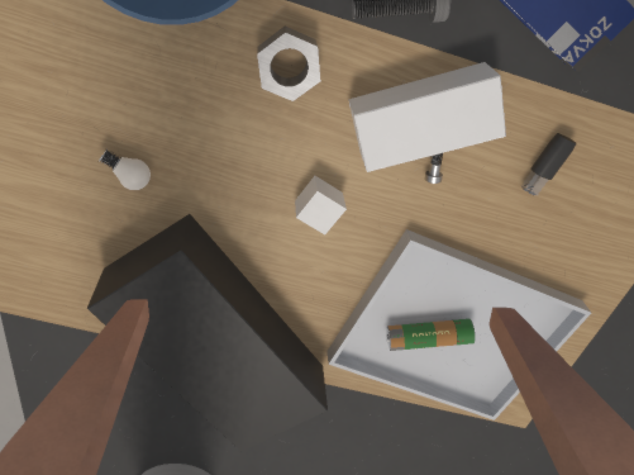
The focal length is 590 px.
### Is the gap between the fingertips and the box near (429, 117) smaller than 10 cm? Return a boolean.
False

### Measure the sideways offset of the cube near (319, 205) from the jaws. [centimetres] Use signs: + is right.
1.5

### Along the gripper's axis, how far is the bulb ahead of the jaws in centimetres?
25.1

### I need to center on the plug. Shift left or right?
right

